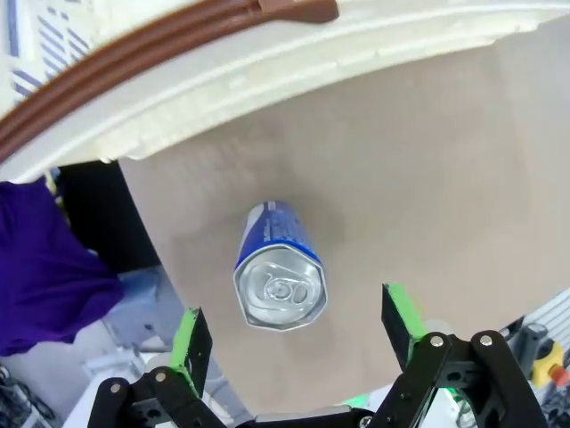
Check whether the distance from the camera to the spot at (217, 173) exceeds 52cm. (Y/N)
N
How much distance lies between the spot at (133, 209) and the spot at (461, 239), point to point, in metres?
0.709m
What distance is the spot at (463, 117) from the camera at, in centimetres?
28.2cm
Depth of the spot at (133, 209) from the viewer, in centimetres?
73.8cm
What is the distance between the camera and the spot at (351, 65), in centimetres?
20.4cm
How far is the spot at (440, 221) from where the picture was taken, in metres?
0.304m
